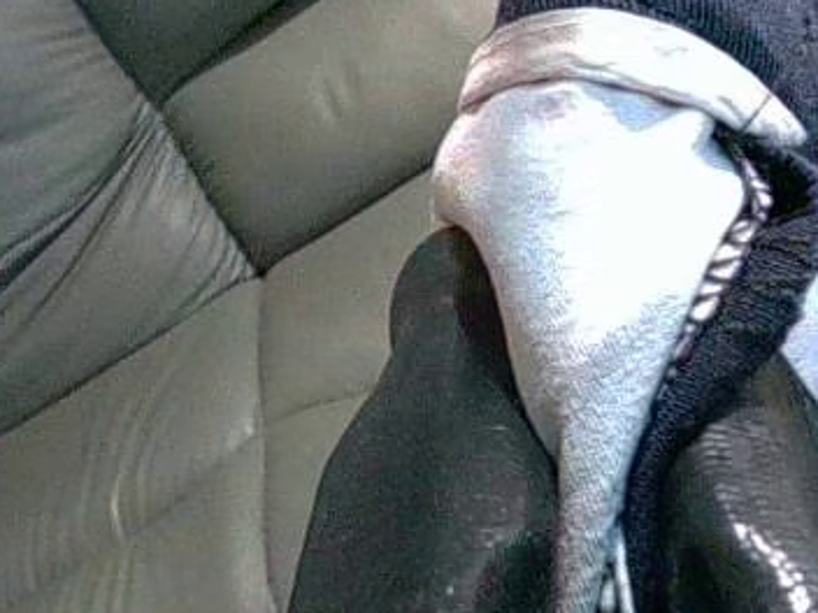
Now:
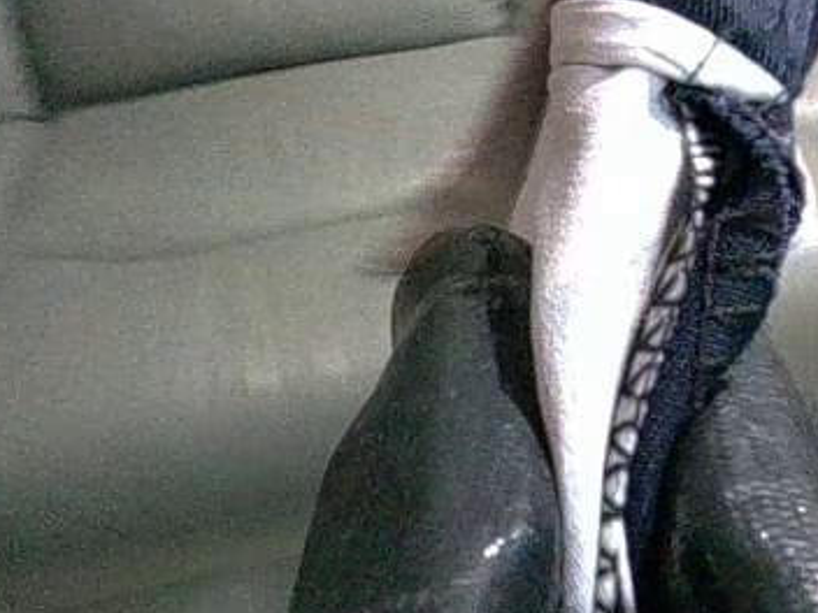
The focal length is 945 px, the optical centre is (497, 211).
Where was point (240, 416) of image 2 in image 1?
hidden
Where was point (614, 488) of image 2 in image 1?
moved
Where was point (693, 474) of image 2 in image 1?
on the gripper
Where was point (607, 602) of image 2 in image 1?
moved
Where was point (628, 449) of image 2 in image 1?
moved
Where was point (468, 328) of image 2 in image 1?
on the gripper
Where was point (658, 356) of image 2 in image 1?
moved
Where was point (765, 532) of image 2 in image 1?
on the gripper
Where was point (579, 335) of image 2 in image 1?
moved
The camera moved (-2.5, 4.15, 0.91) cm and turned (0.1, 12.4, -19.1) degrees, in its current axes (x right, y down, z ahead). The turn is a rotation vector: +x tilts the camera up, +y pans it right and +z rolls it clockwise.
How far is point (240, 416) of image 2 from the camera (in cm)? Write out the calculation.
In image 1: hidden, so can't triangulate
Depth by eye ≈ 65.3 cm
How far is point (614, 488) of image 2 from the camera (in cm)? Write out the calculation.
In image 1: it moved, so can't triangulate
Depth by eye ≈ 6.3 cm
